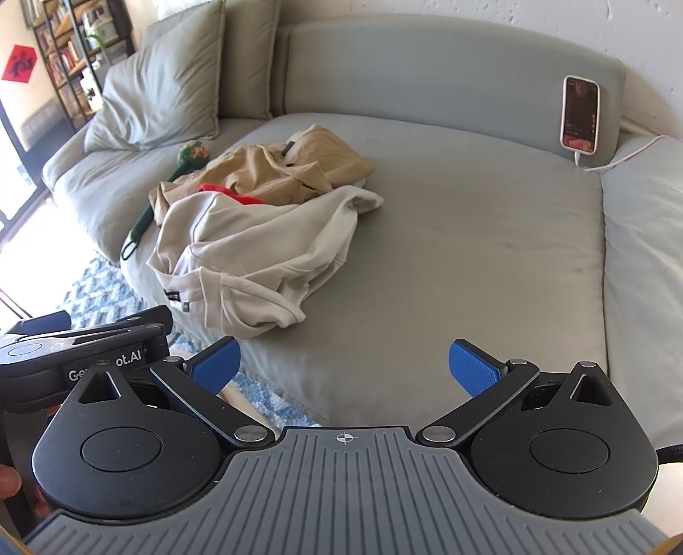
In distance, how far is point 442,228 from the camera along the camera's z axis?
44.2cm

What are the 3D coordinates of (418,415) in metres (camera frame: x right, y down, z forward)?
(0.065, 0.138, 0.284)

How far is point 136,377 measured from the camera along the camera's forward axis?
7.4 cm

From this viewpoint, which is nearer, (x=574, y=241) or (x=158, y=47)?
(x=574, y=241)

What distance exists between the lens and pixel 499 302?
13.82 inches

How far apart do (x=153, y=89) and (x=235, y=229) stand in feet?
3.058

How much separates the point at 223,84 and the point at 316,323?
0.817m

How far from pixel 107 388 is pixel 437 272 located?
0.371m

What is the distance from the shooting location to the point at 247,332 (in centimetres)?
29.6

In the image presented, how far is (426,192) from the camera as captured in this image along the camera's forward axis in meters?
0.499

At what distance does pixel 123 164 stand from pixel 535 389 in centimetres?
118.6

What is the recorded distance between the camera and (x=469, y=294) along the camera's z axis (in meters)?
0.365

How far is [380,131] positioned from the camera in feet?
2.160

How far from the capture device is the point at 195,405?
66 millimetres

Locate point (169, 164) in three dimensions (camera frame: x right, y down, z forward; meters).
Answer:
(-0.476, -0.282, 0.706)

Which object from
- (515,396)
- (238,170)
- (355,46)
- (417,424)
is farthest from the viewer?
(355,46)

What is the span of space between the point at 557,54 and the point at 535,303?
0.547 meters

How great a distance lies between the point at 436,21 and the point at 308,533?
0.841 m

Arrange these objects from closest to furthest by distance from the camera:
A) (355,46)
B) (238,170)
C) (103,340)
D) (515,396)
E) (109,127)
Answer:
(515,396)
(103,340)
(238,170)
(355,46)
(109,127)

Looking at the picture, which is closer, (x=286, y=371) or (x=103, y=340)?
(x=103, y=340)

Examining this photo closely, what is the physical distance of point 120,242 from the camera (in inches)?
23.77

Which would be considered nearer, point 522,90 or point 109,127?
point 522,90

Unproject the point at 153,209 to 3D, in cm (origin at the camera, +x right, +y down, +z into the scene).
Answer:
(-38.6, -12.2, 52.9)
